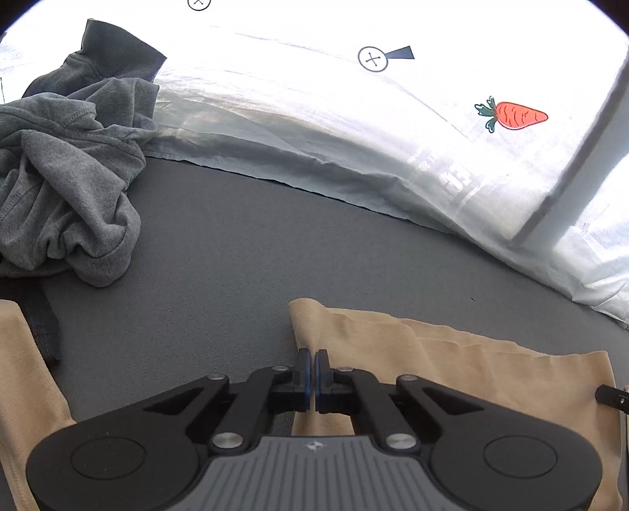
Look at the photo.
Of the surface at (470, 72) and the surface at (208, 74), the camera is closer to the surface at (470, 72).
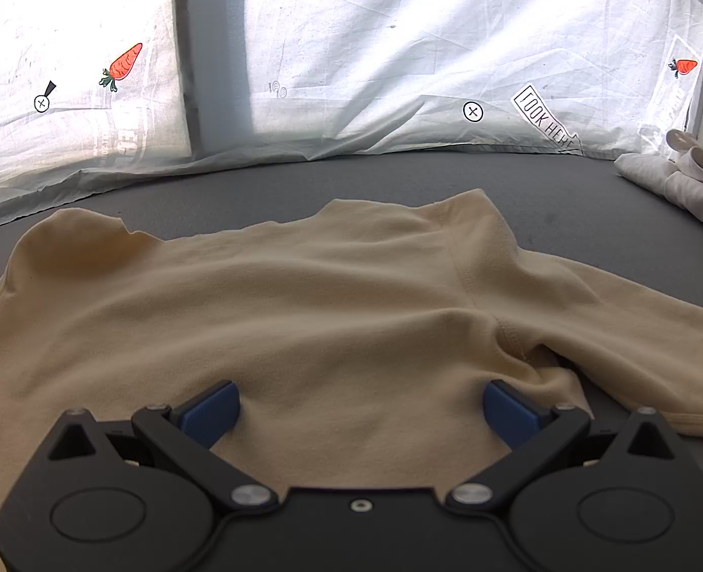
Of the surface at (579, 2) and the surface at (357, 300), the camera is closer to the surface at (357, 300).
